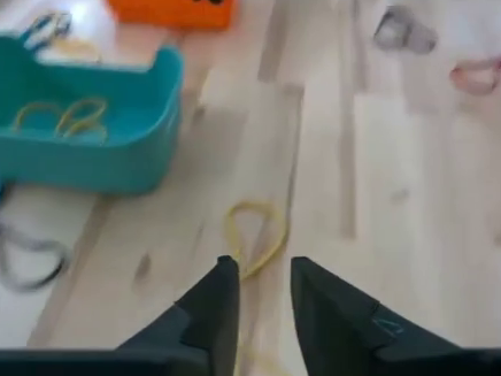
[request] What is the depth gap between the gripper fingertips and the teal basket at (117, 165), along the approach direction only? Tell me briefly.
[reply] About 11.8 cm along the axis.
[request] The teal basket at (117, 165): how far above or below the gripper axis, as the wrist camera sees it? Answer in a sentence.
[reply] Jog 0.4 cm up.
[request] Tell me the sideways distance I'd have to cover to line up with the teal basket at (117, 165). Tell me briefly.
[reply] Close to 7.8 cm left.
